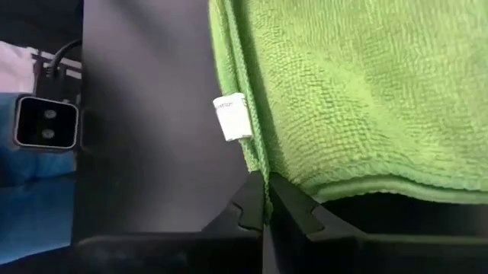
Tell me how wide the small white tag at (231, 116) is. (in millimeters) Number only.
14
Sanity check: how long is the small white tag at (231, 116) really (millimeters)? Number only.
21
